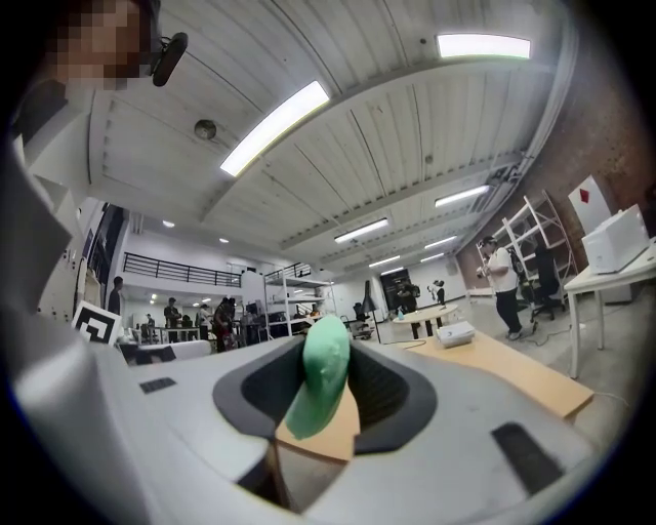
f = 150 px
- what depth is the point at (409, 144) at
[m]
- I'd estimate 1.715 metres.
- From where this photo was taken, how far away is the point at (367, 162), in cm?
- Maybe 202.0 centimetres.
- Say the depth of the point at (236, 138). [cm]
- Roughly 133.8 centimetres.
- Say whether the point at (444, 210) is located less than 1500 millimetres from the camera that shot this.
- no
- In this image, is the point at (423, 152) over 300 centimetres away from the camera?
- no
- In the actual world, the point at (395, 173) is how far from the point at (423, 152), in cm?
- Best guess: 58.1 centimetres.
